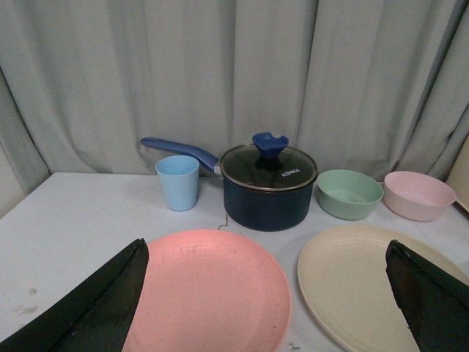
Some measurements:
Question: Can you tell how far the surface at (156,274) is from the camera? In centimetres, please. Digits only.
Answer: 41.2

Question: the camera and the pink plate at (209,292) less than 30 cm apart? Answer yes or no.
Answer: no

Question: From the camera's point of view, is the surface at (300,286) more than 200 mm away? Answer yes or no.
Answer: yes

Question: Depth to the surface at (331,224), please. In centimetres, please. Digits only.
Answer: 51.8

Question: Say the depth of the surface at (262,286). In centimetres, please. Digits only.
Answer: 39.5

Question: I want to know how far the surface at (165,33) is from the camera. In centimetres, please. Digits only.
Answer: 46.8

